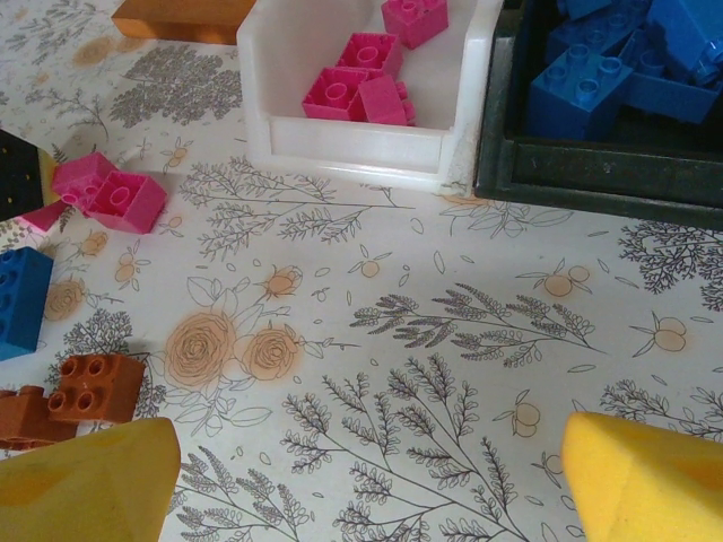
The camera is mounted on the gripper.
Suppose the orange-brown brick at (x=98, y=390) stays put and the small magenta brick at (x=415, y=22) is blown toward it. Would the small magenta brick at (x=415, y=22) drift to the right in the photo? Answer in JSON.
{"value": "no"}

If the blue brick at (x=26, y=268) and the small magenta brick at (x=415, y=22) were packed in a box in reverse order from how the photo shows them, which side would the small magenta brick at (x=415, y=22) be on, right or left? Answer in JSON.
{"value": "left"}

If you push the blue brick at (x=26, y=268) toward the centre of the photo, on which side of it are you, right or left? Answer in JSON.
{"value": "left"}

